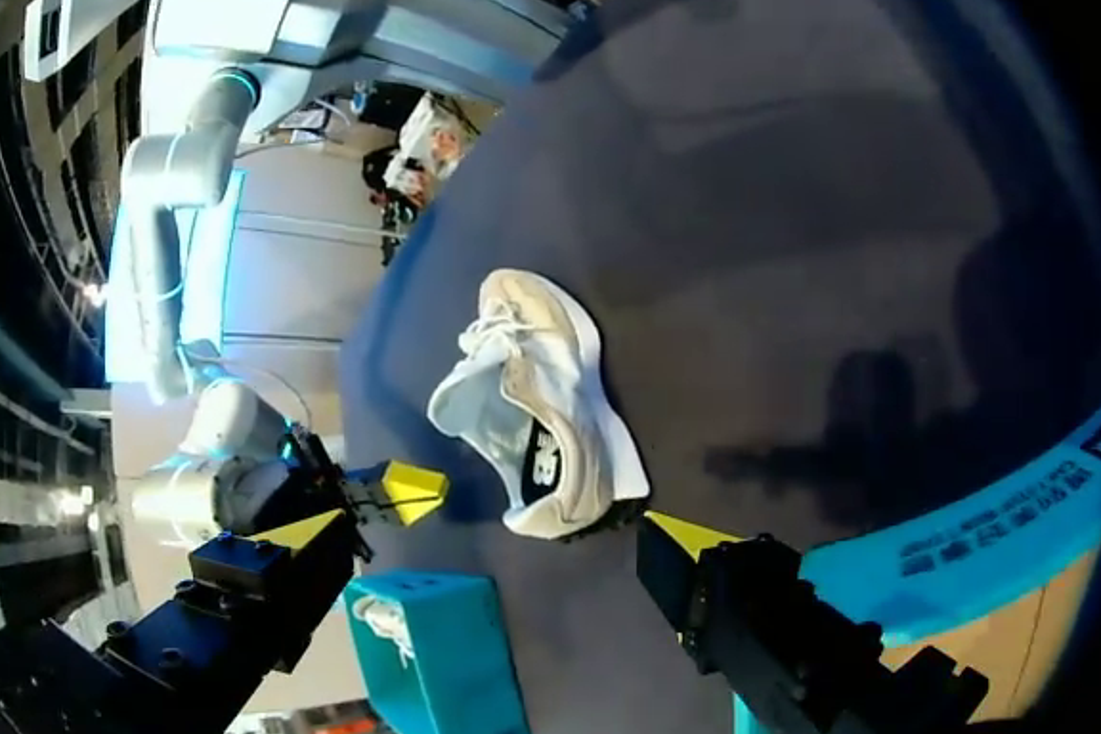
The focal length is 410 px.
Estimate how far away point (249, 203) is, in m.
2.20
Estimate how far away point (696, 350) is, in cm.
29.8
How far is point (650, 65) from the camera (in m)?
0.32
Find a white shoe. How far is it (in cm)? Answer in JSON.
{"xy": [522, 396], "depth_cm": 31.6}
